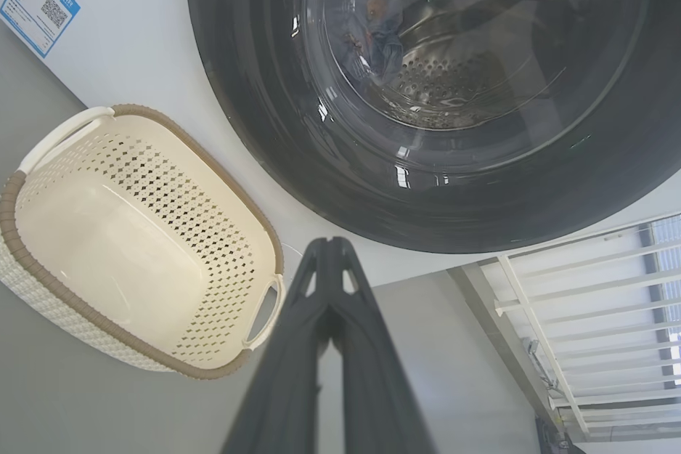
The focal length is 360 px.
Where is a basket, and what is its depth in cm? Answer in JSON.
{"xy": [133, 248], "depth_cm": 47.3}
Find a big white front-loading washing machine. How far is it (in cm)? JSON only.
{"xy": [495, 139], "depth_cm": 37.6}
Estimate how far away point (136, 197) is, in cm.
48.5
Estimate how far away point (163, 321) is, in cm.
46.6
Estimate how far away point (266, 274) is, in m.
0.482
